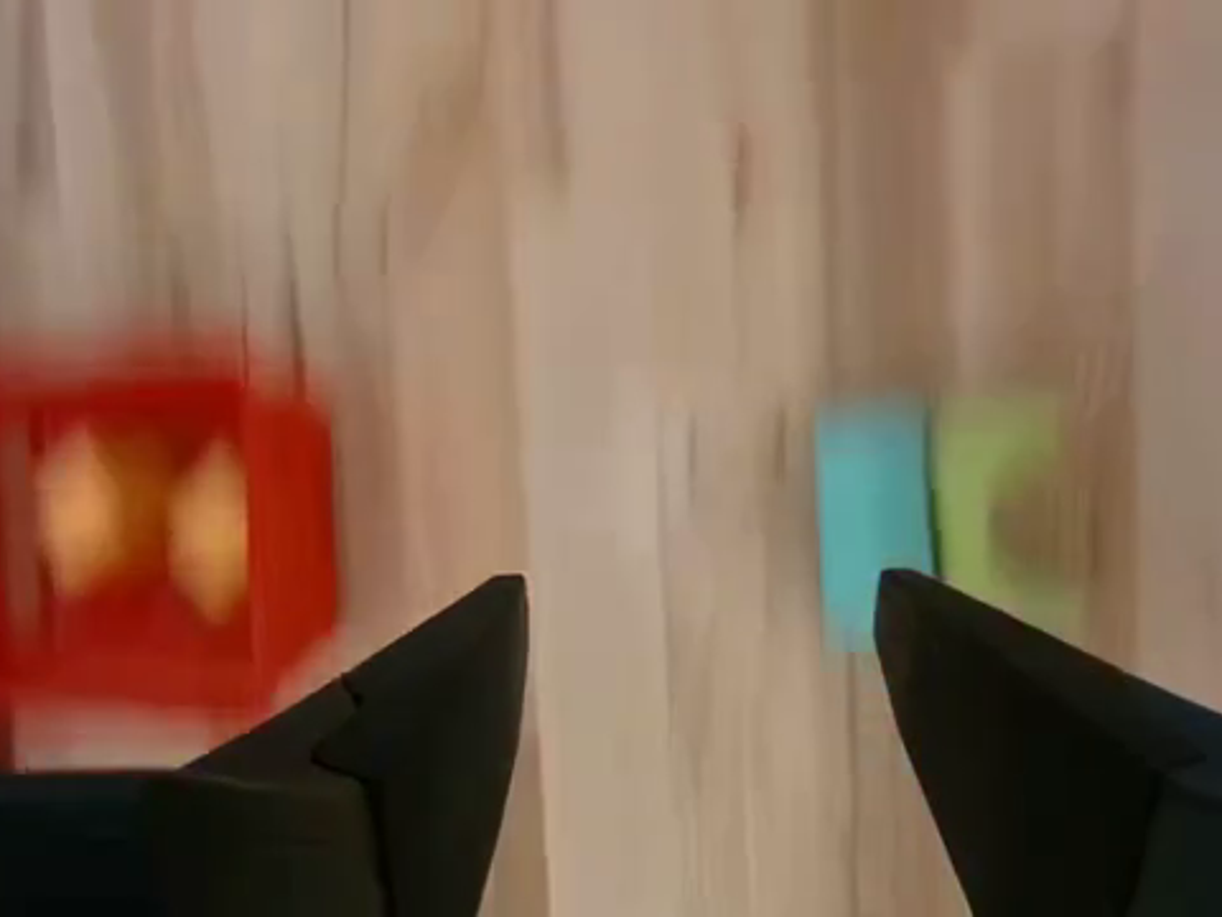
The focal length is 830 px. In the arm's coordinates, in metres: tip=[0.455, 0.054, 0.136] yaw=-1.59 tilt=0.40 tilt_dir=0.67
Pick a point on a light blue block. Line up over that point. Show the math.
Light blue block: pixel (871, 518)
Spot straight below the gripper: (784, 515)
Offset right in the picture ~ 0.024 m
Offset up in the picture ~ 0.001 m
Picture right, in the arm's axes = (cos(yaw), sin(yaw)) = (cos(-1.59), sin(-1.59)) = (-0.019, -1.000)
Picture up, in the arm's axes = (-sin(yaw), cos(yaw)) = (1.000, -0.019)
Move = offset right * picture right + offset up * picture up = 0.024 * (-0.019, -1.000) + 0.001 * (1.000, -0.019) = (0.001, -0.024) m
New position = tip + move = (0.455, 0.054) + (0.001, -0.024) = (0.456, 0.030) m
Distance to move = sqrt(0.001**2 + (-0.024)**2) = 0.024 m
Lined up already (within 0.02 m)? 0.024 >= 0.02, so no
